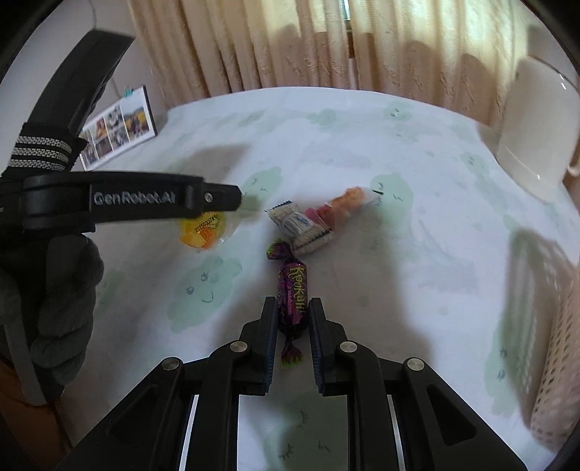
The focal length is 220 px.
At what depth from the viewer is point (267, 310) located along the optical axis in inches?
3.96

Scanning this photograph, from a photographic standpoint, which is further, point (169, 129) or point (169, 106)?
point (169, 106)

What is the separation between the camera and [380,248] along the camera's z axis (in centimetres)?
14.8

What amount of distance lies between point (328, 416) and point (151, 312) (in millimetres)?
140

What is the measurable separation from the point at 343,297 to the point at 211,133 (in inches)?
13.41

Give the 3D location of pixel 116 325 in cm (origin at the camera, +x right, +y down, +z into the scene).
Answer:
(-14.6, 6.7, 13.6)

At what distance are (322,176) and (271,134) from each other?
0.128m

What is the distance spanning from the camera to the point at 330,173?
207mm

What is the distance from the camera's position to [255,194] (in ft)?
0.667

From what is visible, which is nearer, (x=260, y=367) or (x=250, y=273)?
(x=260, y=367)

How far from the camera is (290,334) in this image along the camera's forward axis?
116 mm

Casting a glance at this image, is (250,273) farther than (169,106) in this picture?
No

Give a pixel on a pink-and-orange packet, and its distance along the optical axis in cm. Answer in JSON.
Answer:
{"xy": [341, 207], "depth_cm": 16.0}

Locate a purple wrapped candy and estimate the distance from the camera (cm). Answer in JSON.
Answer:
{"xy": [292, 286], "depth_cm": 12.7}

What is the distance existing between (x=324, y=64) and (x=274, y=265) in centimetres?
78.9

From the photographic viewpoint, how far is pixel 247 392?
0.064m

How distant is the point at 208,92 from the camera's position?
83.3 cm

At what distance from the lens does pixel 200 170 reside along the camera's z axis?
0.825ft

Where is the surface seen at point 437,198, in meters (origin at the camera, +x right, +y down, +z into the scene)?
(0.134, -0.043, 0.169)

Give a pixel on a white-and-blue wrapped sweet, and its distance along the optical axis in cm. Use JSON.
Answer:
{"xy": [301, 226], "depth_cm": 15.0}
